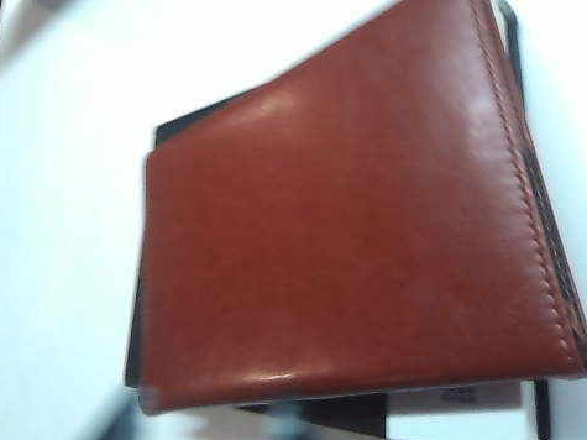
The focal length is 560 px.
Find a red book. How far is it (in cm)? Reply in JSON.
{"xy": [350, 242], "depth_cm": 22.1}
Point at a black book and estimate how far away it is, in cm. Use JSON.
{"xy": [345, 414], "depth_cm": 23.1}
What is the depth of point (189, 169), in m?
0.313
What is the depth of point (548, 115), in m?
0.222
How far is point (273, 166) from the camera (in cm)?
26.2
